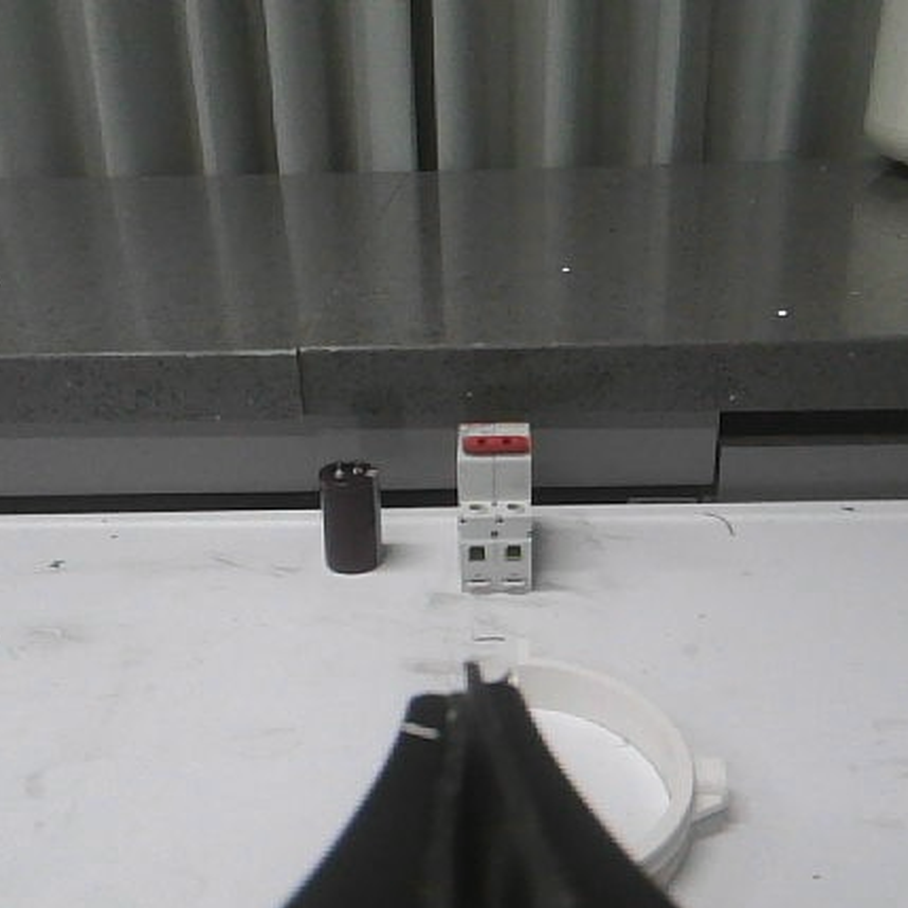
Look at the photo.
Q1. I need the length of the dark cylinder at (350,515). Report lengths in millimeters. Leave out the unit.
A1. 57

Q2. Could you estimate how far the dark cylinder at (350,515) is from the camera, in millimeters? Leave out the unit.
A2. 515

Q3. need width of the dark cylinder at (350,515)
Report lengths in millimeters. Leave out the unit.
A3. 28

